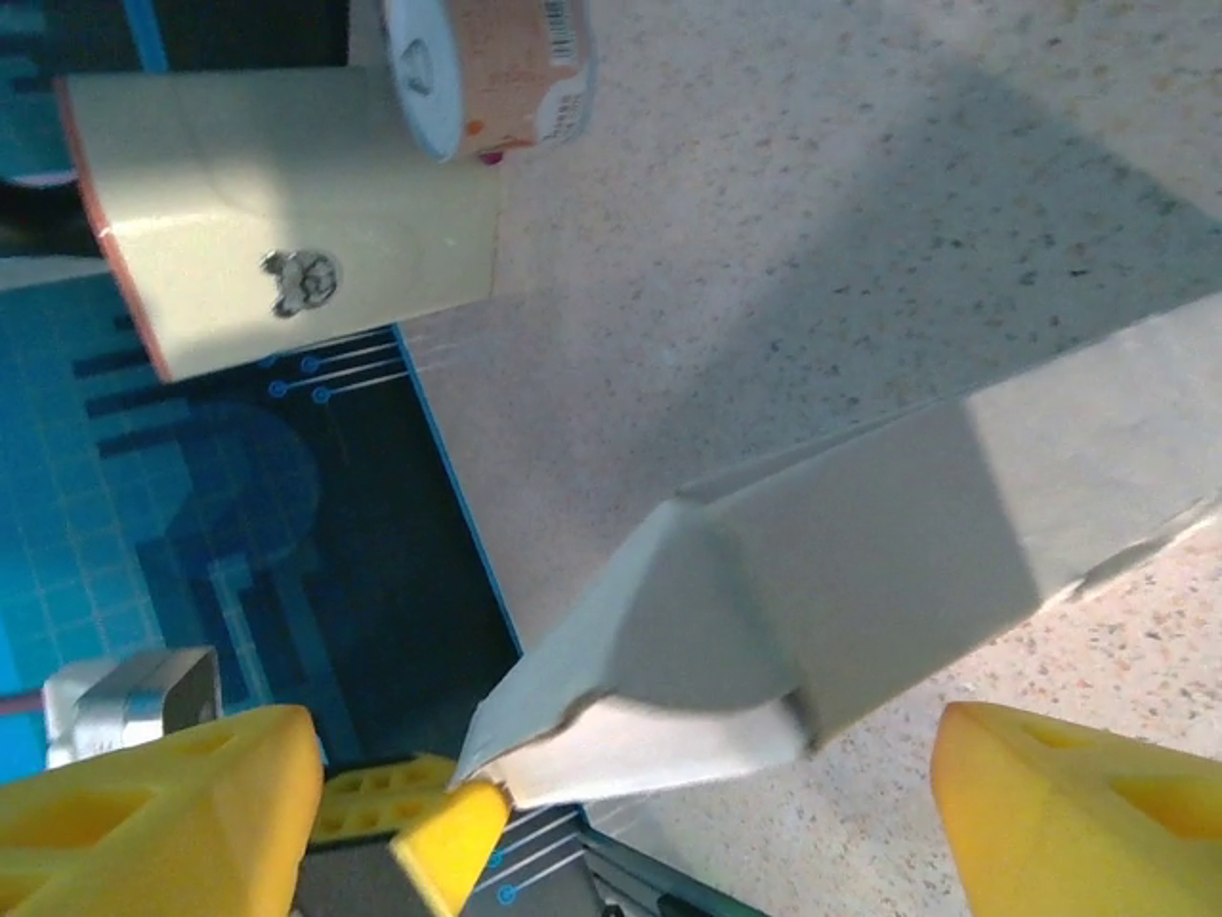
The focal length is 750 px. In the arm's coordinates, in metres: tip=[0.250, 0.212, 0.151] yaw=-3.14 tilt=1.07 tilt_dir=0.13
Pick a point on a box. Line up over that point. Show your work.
Box: at (898, 554)
Where the gripper would land: (682, 716)
Offset right in the picture ~ 0.008 m
Offset up in the picture ~ 0.024 m
Picture right, in the arm's axes = (cos(yaw), sin(yaw)) = (cos(-3.14), sin(-3.14)) = (-1.000, -0.002)
Picture up, in the arm's axes = (-sin(yaw), cos(yaw)) = (0.002, -1.000)
Move = offset right * picture right + offset up * picture up = 0.008 * (-1.000, -0.002) + 0.024 * (0.002, -1.000) = (-0.008, -0.024) m
Target = tip + move = (0.250, 0.212) + (-0.008, -0.024) = (0.242, 0.188) m
Distance to move = sqrt((-0.008)**2 + (-0.024)**2) = 0.025 m
Lined up before moving (within 0.02 m)? 0.025 >= 0.02, so no
